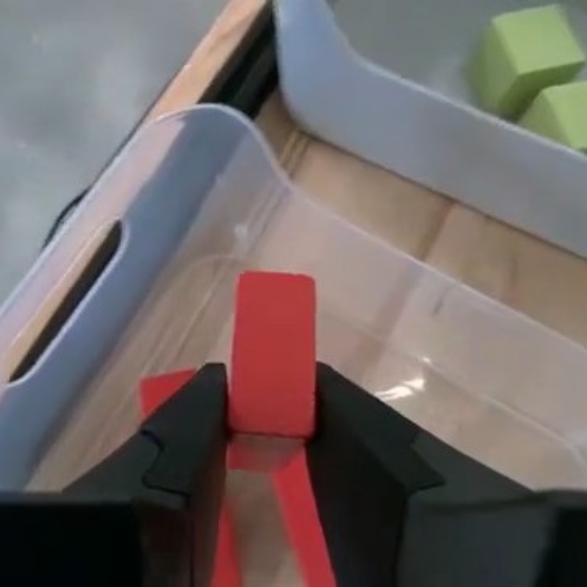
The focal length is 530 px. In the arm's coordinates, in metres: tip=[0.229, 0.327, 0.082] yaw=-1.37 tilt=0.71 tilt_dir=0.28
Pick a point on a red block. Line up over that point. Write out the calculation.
Red block: at (278, 341)
Spot straight below the gripper: (270, 390)
Gap right in the picture ≈ 0.001 m
Gap up in the picture ≈ 0.004 m
Picture right, in the arm's axes = (cos(yaw), sin(yaw)) = (cos(-1.37), sin(-1.37)) = (0.199, -0.980)
Picture up, in the arm's axes = (-sin(yaw), cos(yaw)) = (0.980, 0.199)
Move = gap right × picture right + gap up × picture up = 0.001 × (0.199, -0.980) + 0.004 × (0.980, 0.199) = (0.004, 0.000) m
Target = tip + move = (0.229, 0.327) + (0.004, 0.000) = (0.233, 0.327) m
Distance to move = √(0.004² + 0.000²) = 0.004 m
Lined up already (within 0.02 m)? 0.004 < 0.02, so yes
